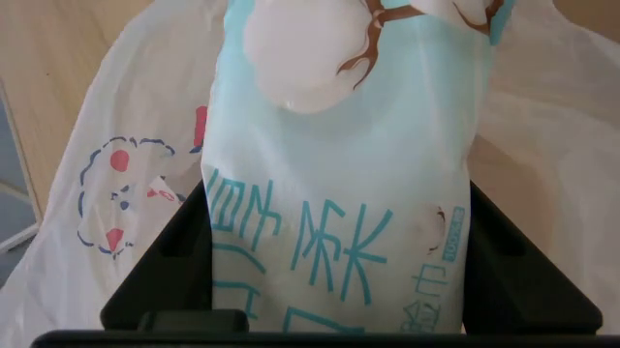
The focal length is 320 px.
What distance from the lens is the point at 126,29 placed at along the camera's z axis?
0.295 meters

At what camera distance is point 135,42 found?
0.934ft

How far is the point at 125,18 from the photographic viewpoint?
1.079 ft

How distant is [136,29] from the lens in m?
0.292
